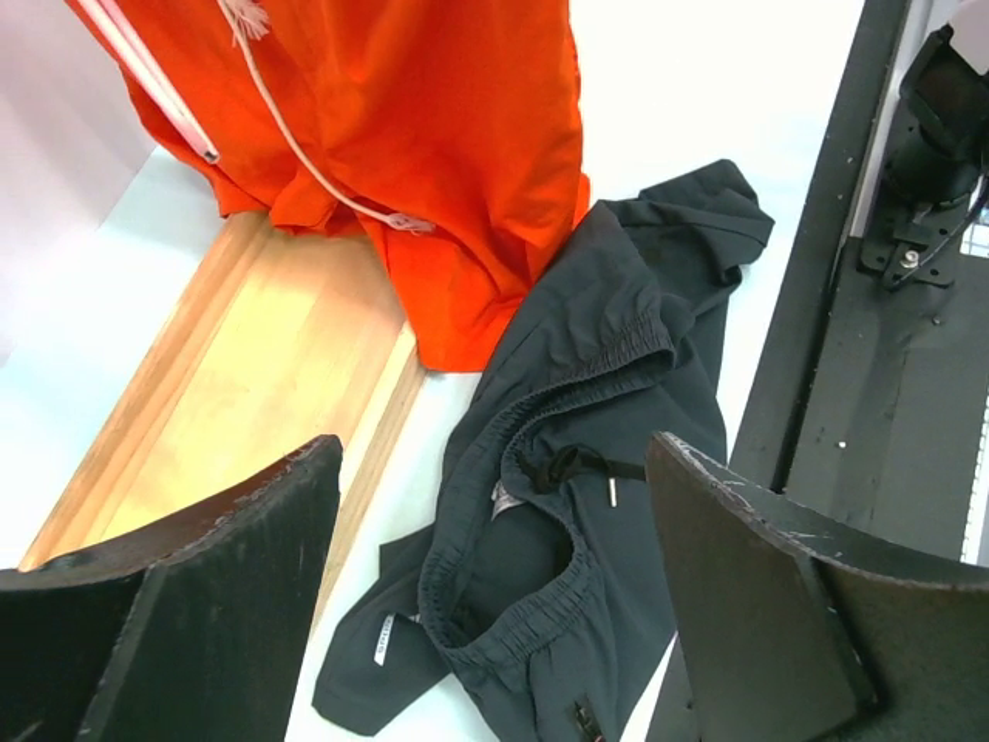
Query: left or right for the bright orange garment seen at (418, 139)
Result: Left, that's it.
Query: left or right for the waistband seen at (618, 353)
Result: Right, that's it.
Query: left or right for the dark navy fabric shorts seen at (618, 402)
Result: Right, that's it.
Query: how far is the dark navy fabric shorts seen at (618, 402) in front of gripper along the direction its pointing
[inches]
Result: 7.8 inches or so.
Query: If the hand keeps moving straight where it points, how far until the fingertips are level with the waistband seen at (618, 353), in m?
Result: Around 0.208 meters to go.
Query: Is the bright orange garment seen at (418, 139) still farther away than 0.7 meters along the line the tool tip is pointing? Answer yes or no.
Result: No.
